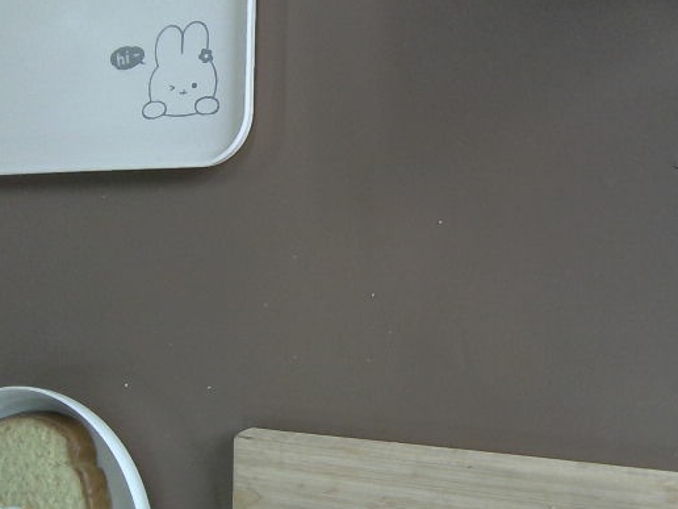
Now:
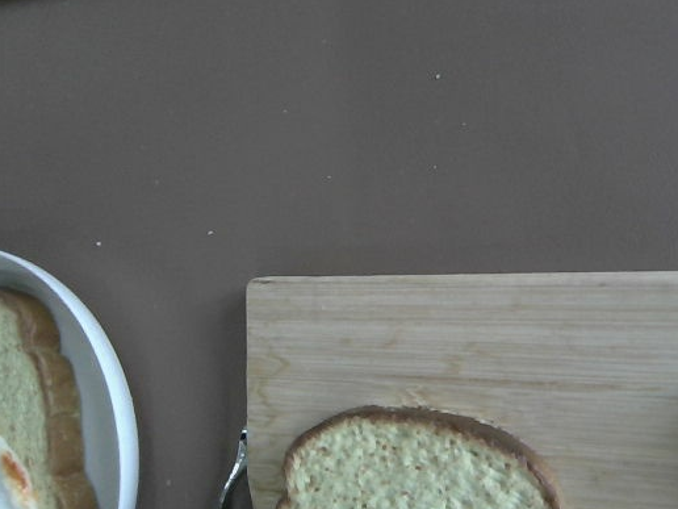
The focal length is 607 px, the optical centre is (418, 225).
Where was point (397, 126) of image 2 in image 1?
[344, 328]
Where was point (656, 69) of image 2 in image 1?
[518, 312]
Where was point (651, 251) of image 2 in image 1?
[508, 439]
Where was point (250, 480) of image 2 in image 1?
out of view
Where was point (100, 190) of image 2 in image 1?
[128, 344]
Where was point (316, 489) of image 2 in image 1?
out of view
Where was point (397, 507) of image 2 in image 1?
out of view
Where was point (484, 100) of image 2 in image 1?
[404, 317]
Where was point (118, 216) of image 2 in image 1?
[141, 366]
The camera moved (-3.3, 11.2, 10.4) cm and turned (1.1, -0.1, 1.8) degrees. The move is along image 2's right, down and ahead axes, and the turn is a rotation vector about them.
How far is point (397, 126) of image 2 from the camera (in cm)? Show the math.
Match in image 1: (344, 328)
Lens distortion: small
Without the rotation = (344, 328) rotated by (-1.1, 0.1, -1.8) degrees = (348, 342)
Disparity in y = 342 − 126 = 216 px
Pixels from centre = 342 − 225 = 117 px
Depth = (focal length × move down − pixels from centre × move ahead) ÷ disparity = (607 × 11.2 − 117 × 10.4) ÷ 216 = (6798.4 − 1216.8) ÷ 216 = 5581.6 ÷ 216 = 25.8 cm
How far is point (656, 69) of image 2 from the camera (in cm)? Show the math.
Match in image 1: (518, 312)
Lens distortion: small
Without the rotation = (518, 312) rotated by (-1.1, 0.1, -1.8) degrees = (522, 321)
Disparity in y = 321 − 69 = 252 px
Pixels from centre = 321 − 225 = 96 px
Depth = (focal length × move down − pixels from centre × move ahead) ÷ disparity = (607 × 11.2 − 96 × 10.4) ÷ 252 = (6798.4 − 998.4) ÷ 252 = 5800 ÷ 252 = 23.0 cm
